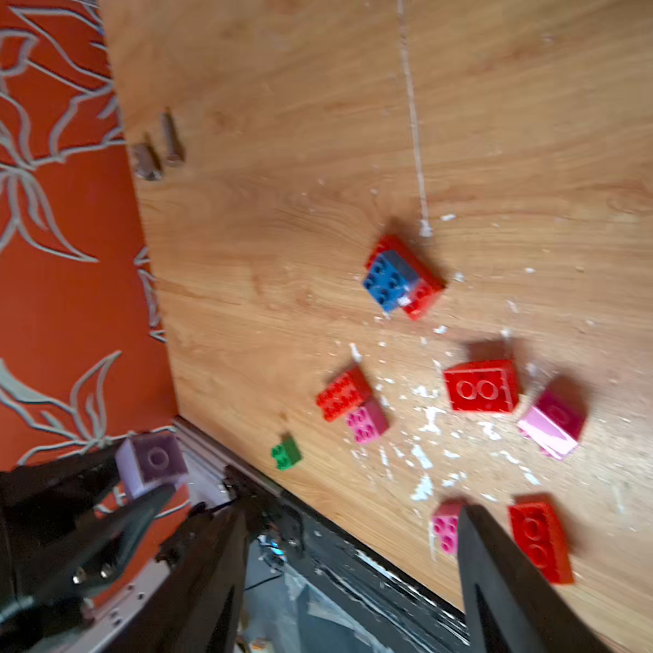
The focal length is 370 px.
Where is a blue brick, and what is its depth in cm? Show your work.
Pixel: (393, 279)
Edge pixels: (372, 262), (405, 296)
Size in pixels = sqrt((405 - 372)**2 + (296 - 262)**2) = 47 px
Actual size ~ 3.6 cm
Depth = focal length * actual size / size in pixels = 370 * 3.6 / 47 = 28.3 cm
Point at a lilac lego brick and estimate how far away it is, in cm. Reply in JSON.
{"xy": [150, 461], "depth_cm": 23.6}
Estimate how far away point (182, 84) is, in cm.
46.6
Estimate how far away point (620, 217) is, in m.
0.209
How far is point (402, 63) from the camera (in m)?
0.272
